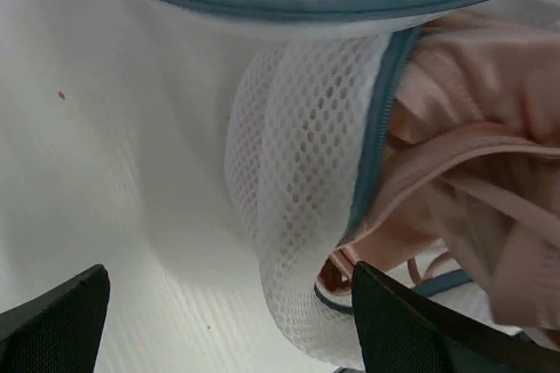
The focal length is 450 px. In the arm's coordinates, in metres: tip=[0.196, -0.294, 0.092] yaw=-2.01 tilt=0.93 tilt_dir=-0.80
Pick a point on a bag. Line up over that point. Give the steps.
Bag: at (307, 151)
Spot straight below the gripper: (155, 250)
Gap right in the image ≈ 0.017 m
Gap up in the image ≈ 0.038 m
Image right, in the arm's axes = (cos(yaw), sin(yaw)) = (cos(-2.01), sin(-2.01)) = (-0.425, -0.905)
Image up, in the arm's axes = (-sin(yaw), cos(yaw)) = (0.905, -0.425)
Move = gap right × image right + gap up × image up = 0.017 × (-0.425, -0.905) + 0.038 × (0.905, -0.425) = (0.027, -0.032) m
Goal = tip + move = (0.196, -0.294) + (0.027, -0.032) = (0.223, -0.326) m
Distance to move = √(0.027² + (-0.032)²) = 0.042 m
Already lined up (within 0.02 m)? 0.042 ≥ 0.02, so no
